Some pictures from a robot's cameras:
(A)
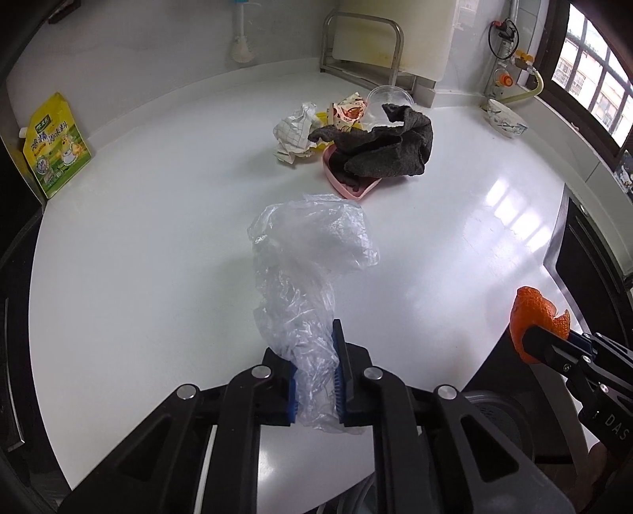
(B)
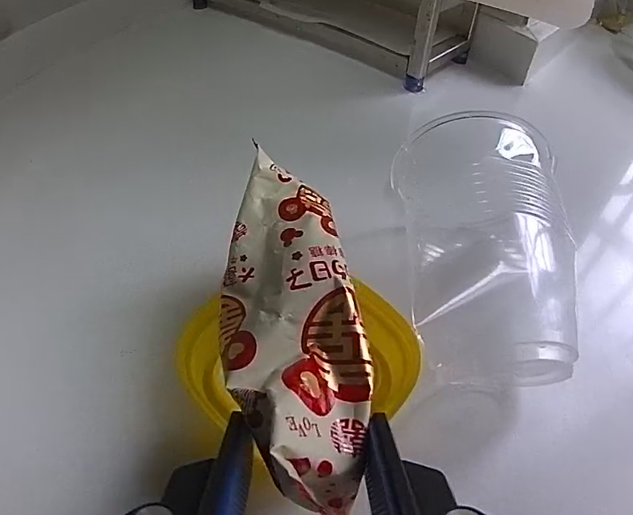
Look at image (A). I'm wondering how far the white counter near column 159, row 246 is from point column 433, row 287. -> 0.238 m
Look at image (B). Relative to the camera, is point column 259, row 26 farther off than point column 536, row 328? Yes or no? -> yes
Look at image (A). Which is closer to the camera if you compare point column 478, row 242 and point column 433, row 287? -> point column 433, row 287
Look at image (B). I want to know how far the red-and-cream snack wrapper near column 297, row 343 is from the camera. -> 0.120 m
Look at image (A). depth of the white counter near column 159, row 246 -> 0.184 m
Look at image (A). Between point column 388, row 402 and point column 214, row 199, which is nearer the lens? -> point column 388, row 402
